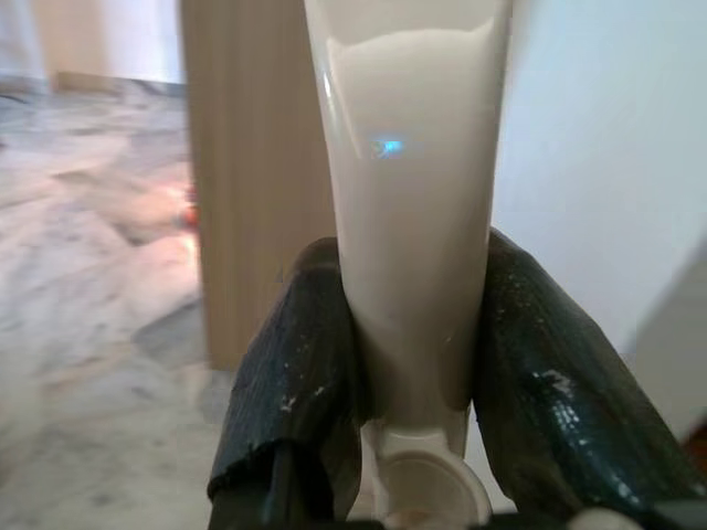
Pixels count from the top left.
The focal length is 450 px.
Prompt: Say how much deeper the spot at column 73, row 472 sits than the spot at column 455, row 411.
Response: Around 74.4 cm

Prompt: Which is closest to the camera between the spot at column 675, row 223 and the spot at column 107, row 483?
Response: The spot at column 675, row 223

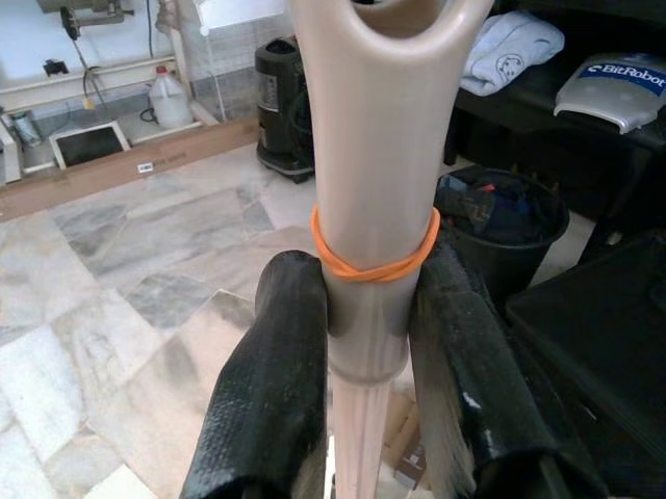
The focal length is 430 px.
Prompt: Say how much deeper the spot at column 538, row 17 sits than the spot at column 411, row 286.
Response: Around 89.3 cm

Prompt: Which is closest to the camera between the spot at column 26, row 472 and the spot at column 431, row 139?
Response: The spot at column 431, row 139

